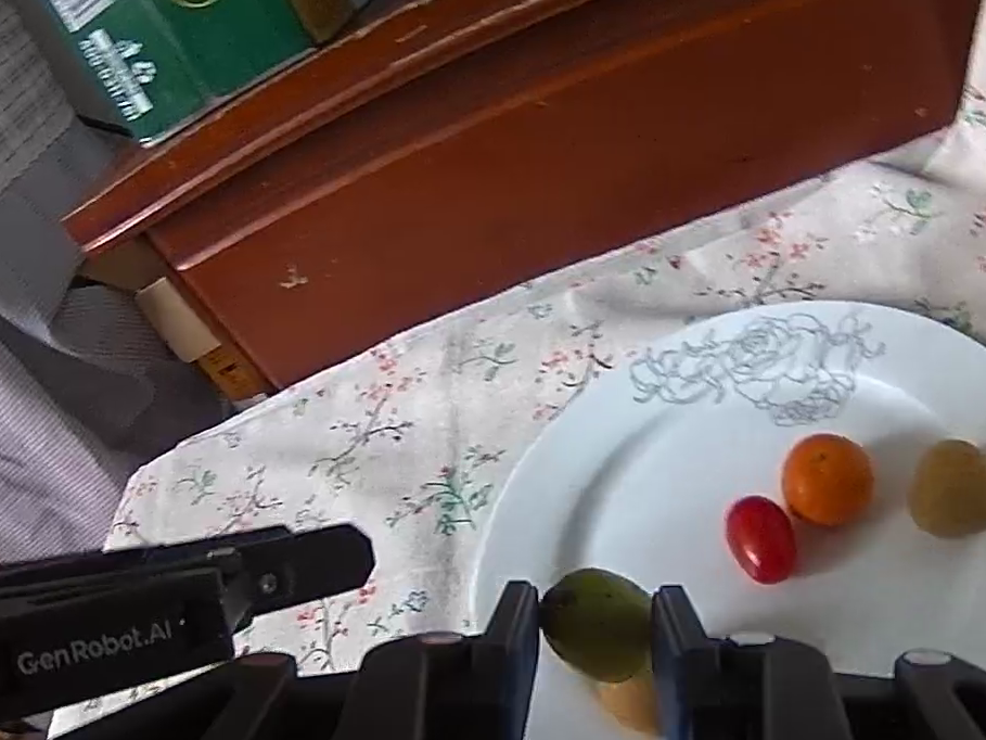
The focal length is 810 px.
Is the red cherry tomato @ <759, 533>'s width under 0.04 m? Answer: yes
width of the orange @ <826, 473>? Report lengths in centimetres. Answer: Around 3 cm across.
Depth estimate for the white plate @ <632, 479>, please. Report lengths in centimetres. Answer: Approximately 30 cm.
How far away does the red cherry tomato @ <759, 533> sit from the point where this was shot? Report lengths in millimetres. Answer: It's 240 mm away.
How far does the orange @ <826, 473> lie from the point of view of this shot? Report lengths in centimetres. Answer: The depth is 24 cm.
